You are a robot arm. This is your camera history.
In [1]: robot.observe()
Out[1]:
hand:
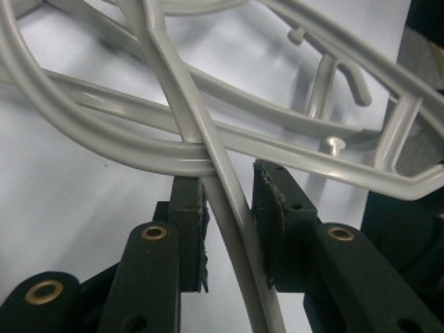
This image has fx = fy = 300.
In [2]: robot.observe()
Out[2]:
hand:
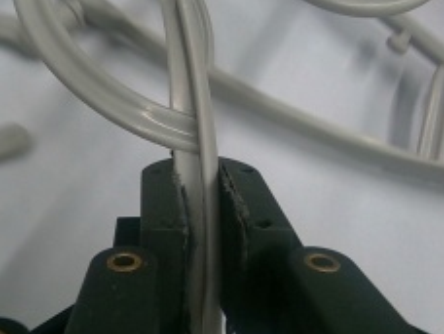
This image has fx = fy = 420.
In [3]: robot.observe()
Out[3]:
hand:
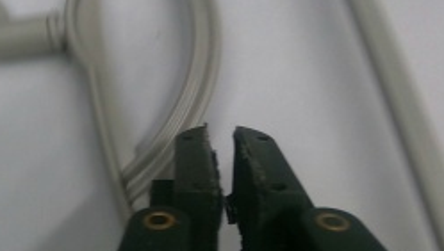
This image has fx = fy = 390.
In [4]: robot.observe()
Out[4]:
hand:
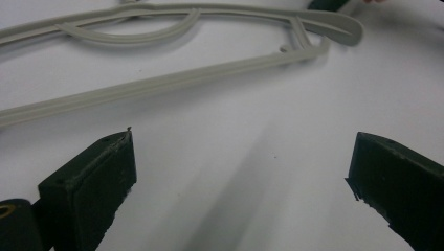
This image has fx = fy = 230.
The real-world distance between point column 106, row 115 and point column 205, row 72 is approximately nine centimetres.
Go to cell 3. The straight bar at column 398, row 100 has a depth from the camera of fifteen centimetres.
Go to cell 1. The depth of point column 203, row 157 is nine centimetres.
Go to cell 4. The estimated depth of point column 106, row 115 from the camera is sixteen centimetres.
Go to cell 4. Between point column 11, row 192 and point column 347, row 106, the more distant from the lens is point column 347, row 106.
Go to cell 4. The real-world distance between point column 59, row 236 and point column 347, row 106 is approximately twenty-two centimetres.
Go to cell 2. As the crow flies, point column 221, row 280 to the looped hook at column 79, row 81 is five centimetres.
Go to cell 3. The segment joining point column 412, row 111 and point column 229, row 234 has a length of nine centimetres.
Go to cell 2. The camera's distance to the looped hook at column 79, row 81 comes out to nine centimetres.
